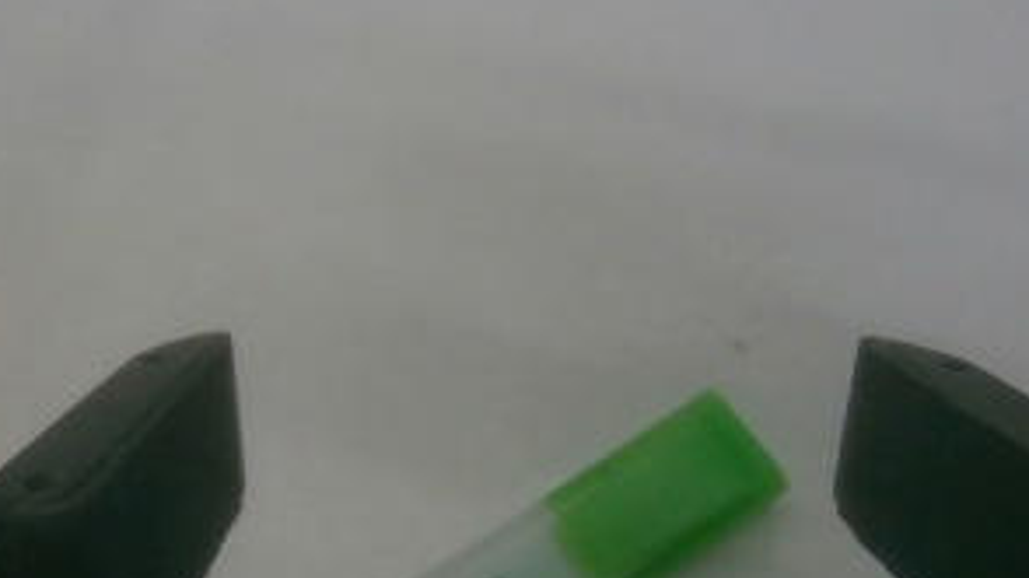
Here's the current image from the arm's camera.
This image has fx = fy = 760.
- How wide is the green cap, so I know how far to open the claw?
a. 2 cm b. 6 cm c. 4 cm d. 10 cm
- a
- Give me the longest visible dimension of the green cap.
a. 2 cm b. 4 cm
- b
